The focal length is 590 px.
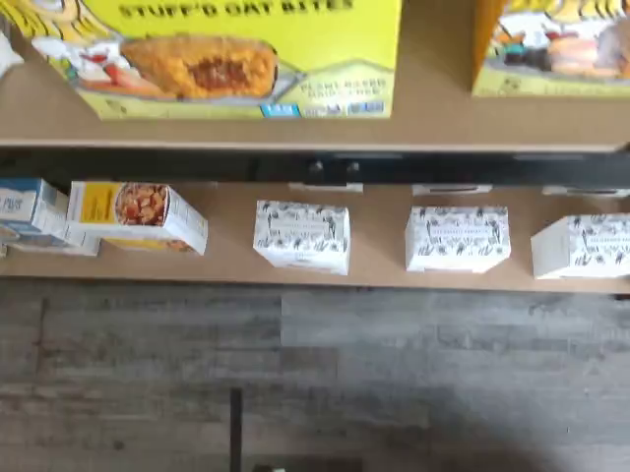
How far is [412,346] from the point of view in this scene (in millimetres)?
984

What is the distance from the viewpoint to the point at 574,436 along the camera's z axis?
3.085 feet

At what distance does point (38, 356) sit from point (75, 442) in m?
0.160

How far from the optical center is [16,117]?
322 millimetres

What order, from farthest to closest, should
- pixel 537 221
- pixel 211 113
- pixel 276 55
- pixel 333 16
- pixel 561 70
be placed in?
pixel 537 221, pixel 211 113, pixel 561 70, pixel 276 55, pixel 333 16

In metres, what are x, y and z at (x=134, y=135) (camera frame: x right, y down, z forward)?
(-0.100, -0.059, 0.314)

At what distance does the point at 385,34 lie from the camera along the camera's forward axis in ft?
0.765

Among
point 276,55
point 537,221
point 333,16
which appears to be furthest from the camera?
point 537,221

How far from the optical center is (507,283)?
93.1cm

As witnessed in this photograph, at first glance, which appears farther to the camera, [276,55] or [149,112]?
[149,112]

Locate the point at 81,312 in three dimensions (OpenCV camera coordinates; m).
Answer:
(-0.423, 0.114, 1.042)

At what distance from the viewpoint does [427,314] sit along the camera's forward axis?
992mm

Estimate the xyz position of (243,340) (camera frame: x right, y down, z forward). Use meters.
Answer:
(-0.136, 0.160, 1.009)

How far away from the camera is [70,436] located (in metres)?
1.005

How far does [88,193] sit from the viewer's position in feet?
2.585

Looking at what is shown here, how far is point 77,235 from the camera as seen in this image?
90.0 cm

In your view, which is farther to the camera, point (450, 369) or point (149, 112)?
point (450, 369)

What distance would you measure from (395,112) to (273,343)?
0.748 meters

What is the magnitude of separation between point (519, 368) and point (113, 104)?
833 millimetres

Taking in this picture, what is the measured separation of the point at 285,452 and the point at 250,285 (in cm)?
28.2

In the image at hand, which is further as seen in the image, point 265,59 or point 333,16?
point 265,59

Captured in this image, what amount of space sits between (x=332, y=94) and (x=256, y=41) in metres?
0.054

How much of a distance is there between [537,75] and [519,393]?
2.565ft
